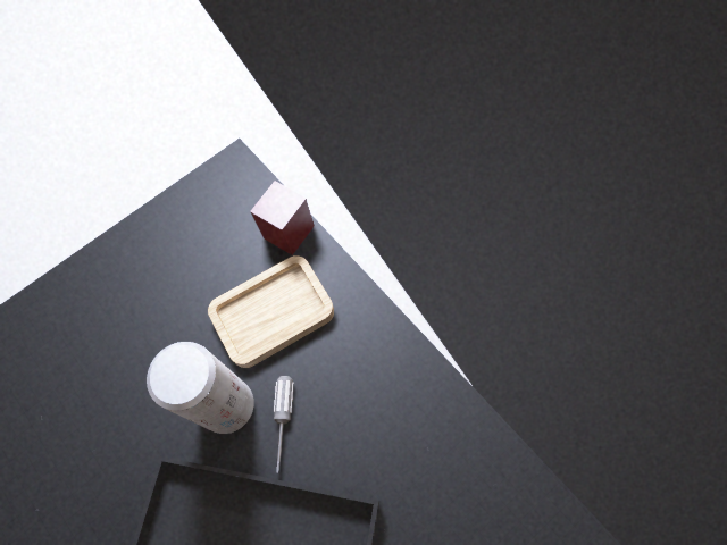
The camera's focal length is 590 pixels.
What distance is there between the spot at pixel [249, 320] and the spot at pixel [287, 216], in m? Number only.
0.112
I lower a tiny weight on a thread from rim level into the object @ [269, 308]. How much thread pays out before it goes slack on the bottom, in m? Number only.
0.008
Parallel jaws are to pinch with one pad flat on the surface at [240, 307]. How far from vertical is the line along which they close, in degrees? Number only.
0
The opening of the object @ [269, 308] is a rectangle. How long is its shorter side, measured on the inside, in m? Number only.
0.061
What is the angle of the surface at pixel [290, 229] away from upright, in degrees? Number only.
1
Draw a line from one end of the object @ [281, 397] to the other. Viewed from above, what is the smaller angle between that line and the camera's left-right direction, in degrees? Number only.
89
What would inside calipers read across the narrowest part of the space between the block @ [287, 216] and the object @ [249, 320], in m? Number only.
0.009
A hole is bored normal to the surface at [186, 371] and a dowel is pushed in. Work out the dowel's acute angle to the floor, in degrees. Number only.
90
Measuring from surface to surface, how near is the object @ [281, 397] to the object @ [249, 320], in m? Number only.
0.026
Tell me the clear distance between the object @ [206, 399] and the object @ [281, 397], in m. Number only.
0.020
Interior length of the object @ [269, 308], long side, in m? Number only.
0.096
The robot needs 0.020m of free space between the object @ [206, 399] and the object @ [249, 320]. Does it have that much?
No.
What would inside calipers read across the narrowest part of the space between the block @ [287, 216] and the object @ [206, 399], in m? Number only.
0.141
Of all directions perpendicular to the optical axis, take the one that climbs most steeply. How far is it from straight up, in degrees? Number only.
67
